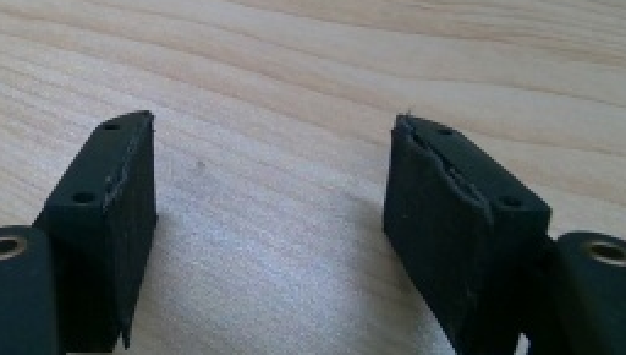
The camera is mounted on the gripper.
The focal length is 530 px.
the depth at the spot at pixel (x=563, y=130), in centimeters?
The depth is 13.3 centimeters.
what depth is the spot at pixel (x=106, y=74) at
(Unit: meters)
It's 0.123 meters away.
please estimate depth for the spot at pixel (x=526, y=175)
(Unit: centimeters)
Roughly 12.4 centimeters.
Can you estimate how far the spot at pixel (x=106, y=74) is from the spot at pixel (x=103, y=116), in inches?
Estimated: 0.5 inches.
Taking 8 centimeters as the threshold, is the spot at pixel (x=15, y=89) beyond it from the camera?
yes
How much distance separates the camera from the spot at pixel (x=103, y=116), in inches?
The depth is 4.6 inches.
